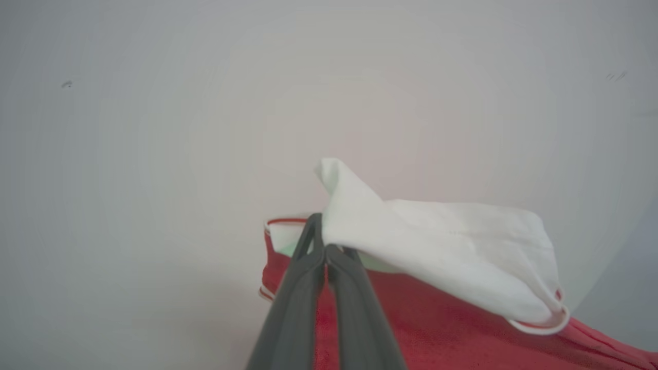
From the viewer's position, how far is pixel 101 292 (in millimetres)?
262

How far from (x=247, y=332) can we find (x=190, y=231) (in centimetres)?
14.0

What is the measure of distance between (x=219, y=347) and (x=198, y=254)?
0.123 metres

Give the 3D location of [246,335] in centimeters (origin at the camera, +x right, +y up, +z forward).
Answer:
(-9.8, -19.4, 29.6)

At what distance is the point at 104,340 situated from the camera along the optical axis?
0.273 metres

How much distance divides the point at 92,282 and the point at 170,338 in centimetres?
10.6

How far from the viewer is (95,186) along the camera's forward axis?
0.249 meters

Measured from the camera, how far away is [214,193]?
0.911 feet

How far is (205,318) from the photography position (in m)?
0.284

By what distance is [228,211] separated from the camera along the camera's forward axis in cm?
28.3

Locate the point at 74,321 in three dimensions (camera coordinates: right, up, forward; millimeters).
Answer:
(-288, -167, 264)

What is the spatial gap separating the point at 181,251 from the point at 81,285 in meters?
0.116

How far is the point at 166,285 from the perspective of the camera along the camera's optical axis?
0.271 m

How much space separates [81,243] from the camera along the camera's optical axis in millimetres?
251
